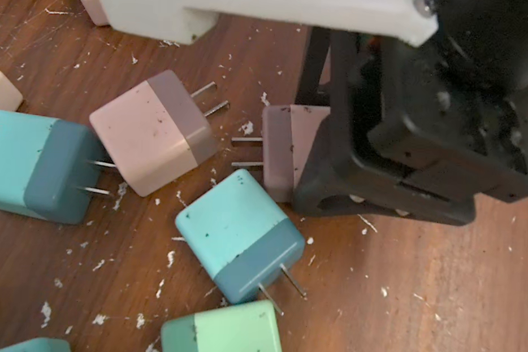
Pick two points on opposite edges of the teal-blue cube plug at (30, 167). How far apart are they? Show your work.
Physical size ≈ 4.1 cm
Edge pixels: (19, 213), (43, 117)
Apparent size = √((43 − 19)² + (213 − 117)²) = 99 px
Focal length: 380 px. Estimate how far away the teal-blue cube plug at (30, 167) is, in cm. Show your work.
Distance from the camera = focal length × physical size ÷ apparent size = 380 × 4.1 ÷ 99 = 15.7 cm
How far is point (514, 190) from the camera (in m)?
0.117
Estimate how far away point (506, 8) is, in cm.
9.1
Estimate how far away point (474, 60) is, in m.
0.103
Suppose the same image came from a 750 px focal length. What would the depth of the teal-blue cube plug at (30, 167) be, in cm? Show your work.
Distance from the camera = focal length × physical size ÷ apparent size = 750 × 4.1 ÷ 99 = 31.1 cm
